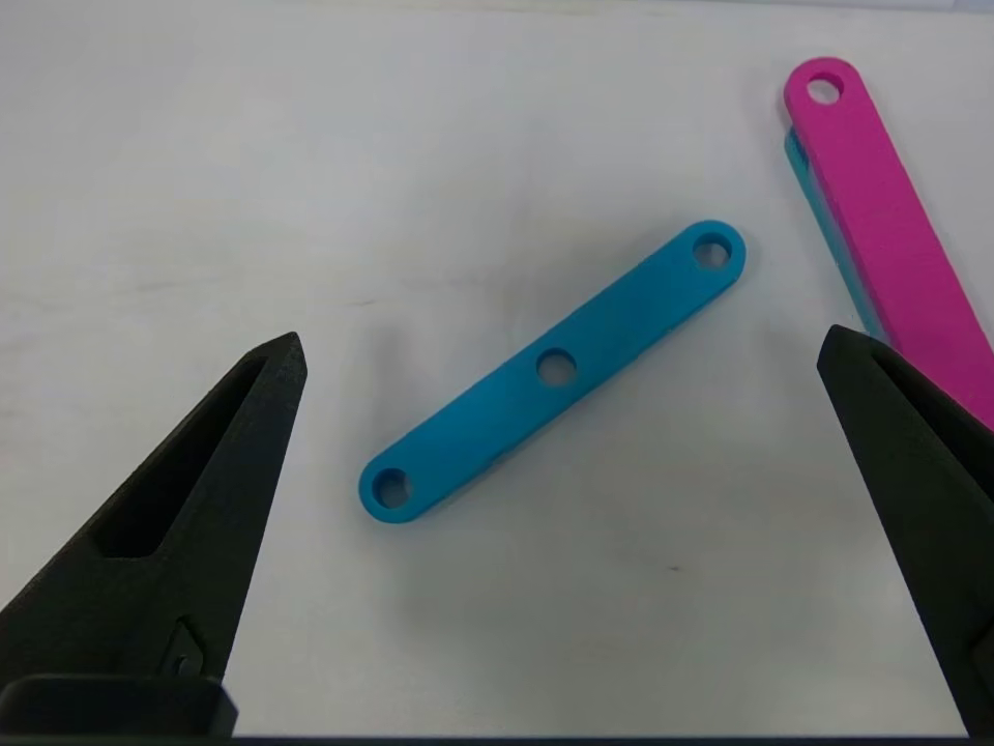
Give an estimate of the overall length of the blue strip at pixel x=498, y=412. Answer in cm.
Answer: 11.6 cm
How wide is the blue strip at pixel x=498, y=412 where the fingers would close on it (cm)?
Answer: 1.8 cm
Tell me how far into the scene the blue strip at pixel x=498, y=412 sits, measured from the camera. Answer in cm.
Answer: 16.6 cm
